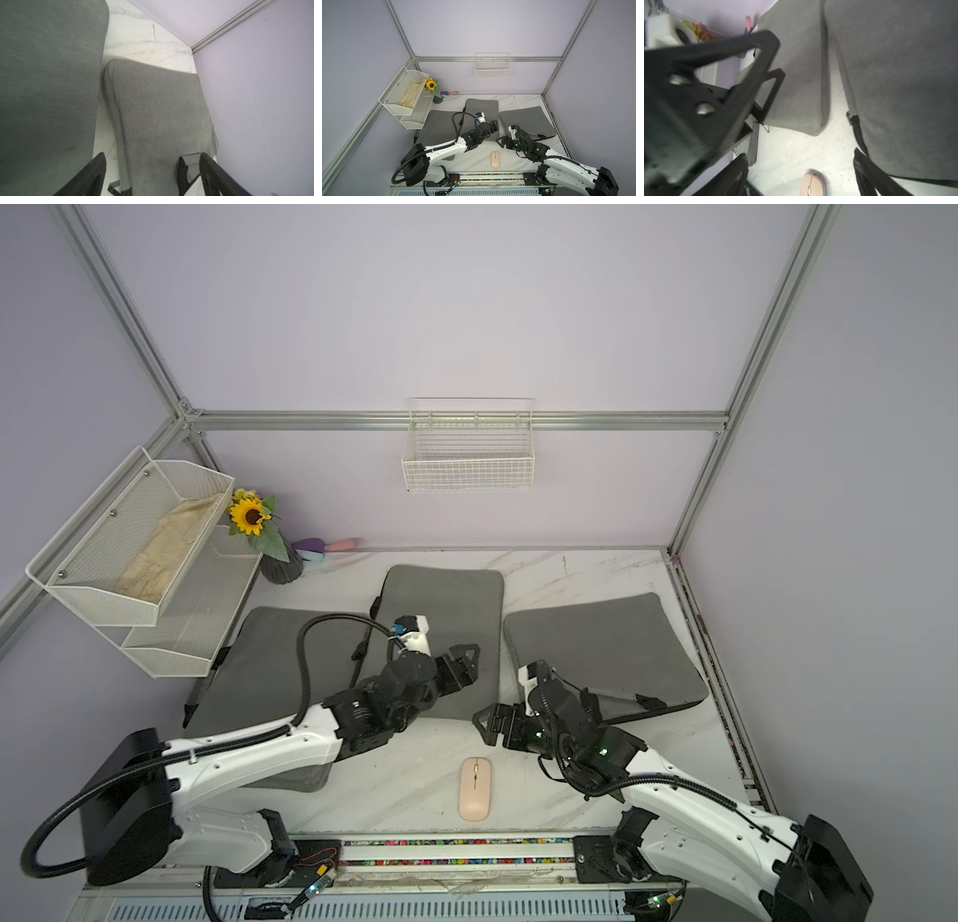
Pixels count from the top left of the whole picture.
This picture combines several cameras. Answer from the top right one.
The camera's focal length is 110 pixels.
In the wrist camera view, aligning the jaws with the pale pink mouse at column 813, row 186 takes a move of three centimetres right and sixteen centimetres down.
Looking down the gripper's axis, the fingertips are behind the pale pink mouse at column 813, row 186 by six centimetres.
